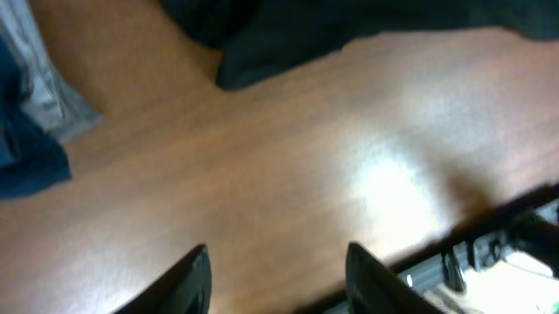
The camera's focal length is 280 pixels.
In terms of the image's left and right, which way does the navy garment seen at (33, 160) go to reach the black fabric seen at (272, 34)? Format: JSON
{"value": "right"}
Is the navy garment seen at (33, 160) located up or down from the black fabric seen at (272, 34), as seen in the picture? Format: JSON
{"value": "down"}
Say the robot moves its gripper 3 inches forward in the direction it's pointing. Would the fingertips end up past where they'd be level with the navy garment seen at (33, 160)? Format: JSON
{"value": false}
